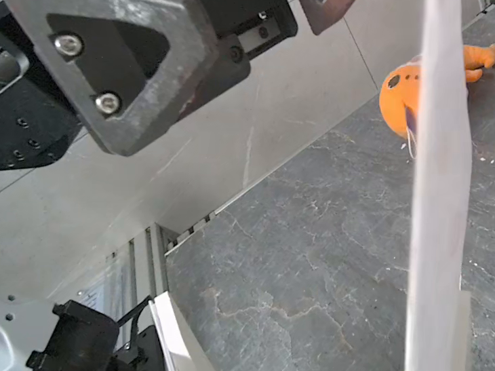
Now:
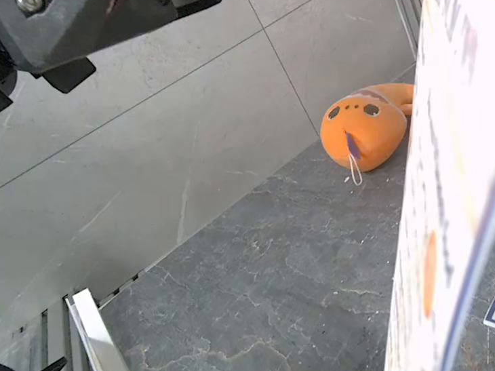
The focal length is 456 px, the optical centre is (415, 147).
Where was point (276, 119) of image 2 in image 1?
[337, 70]
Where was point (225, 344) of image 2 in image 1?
[286, 302]
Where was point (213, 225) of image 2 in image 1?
[276, 176]
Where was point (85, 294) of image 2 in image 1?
[165, 298]
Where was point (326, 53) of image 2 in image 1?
[388, 2]
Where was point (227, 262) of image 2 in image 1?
[289, 217]
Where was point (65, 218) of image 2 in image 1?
[145, 160]
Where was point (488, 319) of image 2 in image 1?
out of view
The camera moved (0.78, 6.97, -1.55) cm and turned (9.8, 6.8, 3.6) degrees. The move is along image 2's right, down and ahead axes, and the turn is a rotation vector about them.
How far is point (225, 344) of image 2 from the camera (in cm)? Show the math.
Same point in image 1: (286, 302)
Lens distortion: small, but non-square pixels can throw off triangulation
Depth ≈ 50.2 cm
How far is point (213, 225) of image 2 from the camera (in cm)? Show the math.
Same point in image 1: (276, 176)
Lens distortion: small, but non-square pixels can throw off triangulation
Depth ≈ 69.6 cm
